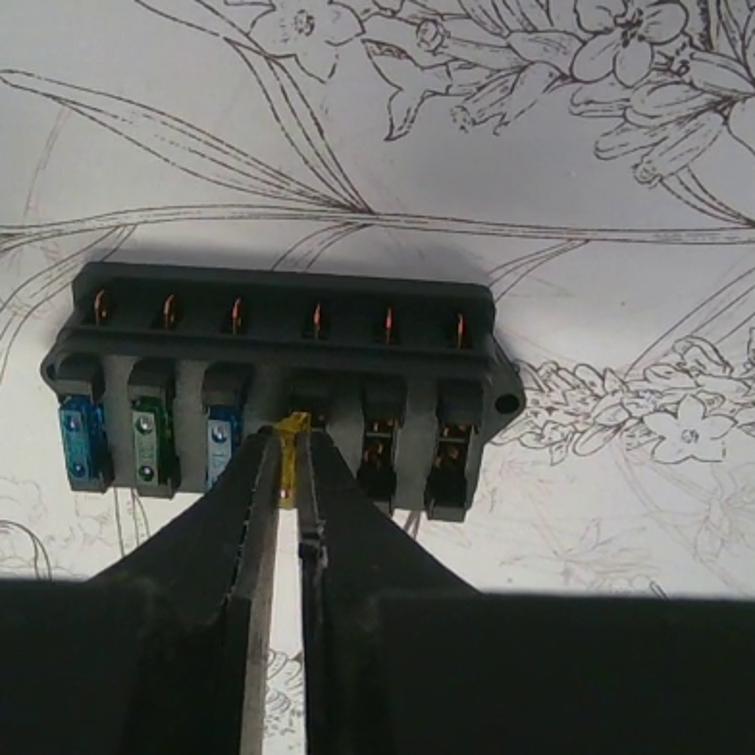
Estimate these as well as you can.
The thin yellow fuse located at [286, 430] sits 0.6 centimetres from the gripper's fingertips.
